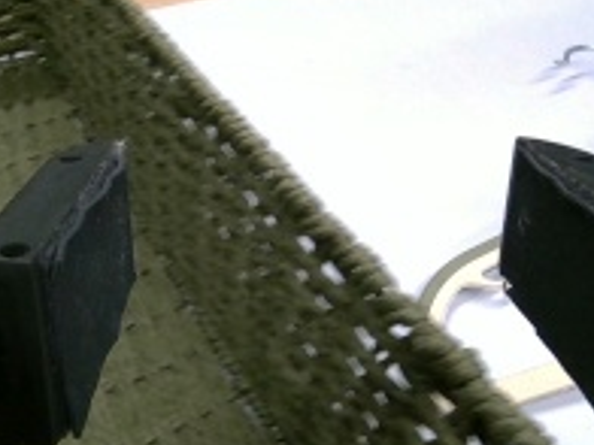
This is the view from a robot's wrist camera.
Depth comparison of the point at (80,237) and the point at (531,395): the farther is the point at (531,395).
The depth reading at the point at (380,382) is 16.1cm.
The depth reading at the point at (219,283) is 23.8cm.
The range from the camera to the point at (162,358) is 26.1cm.
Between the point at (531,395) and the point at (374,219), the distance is 11.1cm.
